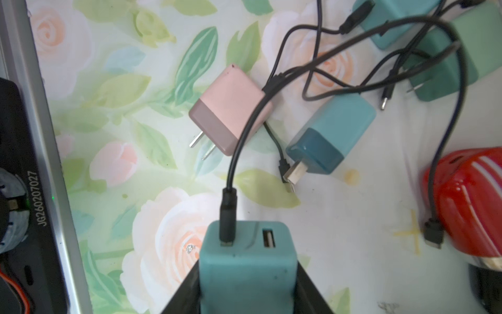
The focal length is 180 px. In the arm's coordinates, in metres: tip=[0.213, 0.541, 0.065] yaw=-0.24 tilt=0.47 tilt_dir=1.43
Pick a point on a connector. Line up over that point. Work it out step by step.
Connector: at (434, 236)
Spot straight below the gripper: (250, 231)
Gap right in the picture ≈ 0.133 m
Gap up in the picture ≈ 0.004 m
Picture right, in the arm's axes = (cos(yaw), sin(yaw)) = (cos(-0.24), sin(-0.24)) = (0.971, -0.238)
Picture up, in the arm's axes = (-sin(yaw), cos(yaw)) = (0.238, 0.971)
Move = gap right × picture right + gap up × picture up = 0.133 × (0.971, -0.238) + 0.004 × (0.238, 0.971) = (0.130, -0.028) m
Goal = tip + move = (0.213, 0.541) + (0.130, -0.028) = (0.343, 0.513) m
Length of the move = √(0.130² + (-0.028)²) = 0.133 m
Already lined up (within 0.02 m)? 0.133 ≥ 0.02, so no
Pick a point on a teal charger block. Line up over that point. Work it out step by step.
Teal charger block: at (245, 272)
Spot straight below the gripper: (250, 231)
Gap right in the picture ≈ 0.001 m
Gap up in the picture ≈ 0.010 m (measured parallel to the ground, though from here the point appears below the landing spot)
Picture right, in the arm's axes = (cos(yaw), sin(yaw)) = (cos(-0.24), sin(-0.24)) = (0.971, -0.238)
Picture up, in the arm's axes = (-sin(yaw), cos(yaw)) = (0.238, 0.971)
Move = gap right × picture right + gap up × picture up = 0.001 × (0.971, -0.238) + 0.010 × (0.238, 0.971) = (0.003, 0.009) m
Goal = tip + move = (0.213, 0.541) + (0.003, 0.009) = (0.216, 0.550) m
Length of the move = √(0.003² + 0.009²) = 0.009 m
Already lined up (within 0.02 m)? 0.009 < 0.02, so yes
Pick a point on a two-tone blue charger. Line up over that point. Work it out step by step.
Two-tone blue charger: at (329, 134)
Spot straight below the gripper: (250, 231)
Gap right in the picture ≈ 0.044 m
Gap up in the picture ≈ 0.066 m
Picture right, in the arm's axes = (cos(yaw), sin(yaw)) = (cos(-0.24), sin(-0.24)) = (0.971, -0.238)
Picture up, in the arm's axes = (-sin(yaw), cos(yaw)) = (0.238, 0.971)
Move = gap right × picture right + gap up × picture up = 0.044 × (0.971, -0.238) + 0.066 × (0.238, 0.971) = (0.058, 0.054) m
Goal = tip + move = (0.213, 0.541) + (0.058, 0.054) = (0.271, 0.595) m
Length of the move = √(0.058² + 0.054²) = 0.079 m
Already lined up (within 0.02 m)? 0.079 ≥ 0.02, so no
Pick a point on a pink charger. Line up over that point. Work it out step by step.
Pink charger: at (230, 111)
Spot straight below the gripper: (250, 231)
Gap right in the picture ≈ -0.011 m
Gap up in the picture ≈ 0.081 m
Picture right, in the arm's axes = (cos(yaw), sin(yaw)) = (cos(-0.24), sin(-0.24)) = (0.971, -0.238)
Picture up, in the arm's axes = (-sin(yaw), cos(yaw)) = (0.238, 0.971)
Move = gap right × picture right + gap up × picture up = -0.011 × (0.971, -0.238) + 0.081 × (0.238, 0.971) = (0.009, 0.081) m
Goal = tip + move = (0.213, 0.541) + (0.009, 0.081) = (0.222, 0.622) m
Length of the move = √(0.009² + 0.081²) = 0.081 m
Already lined up (within 0.02 m)? 0.081 ≥ 0.02, so no
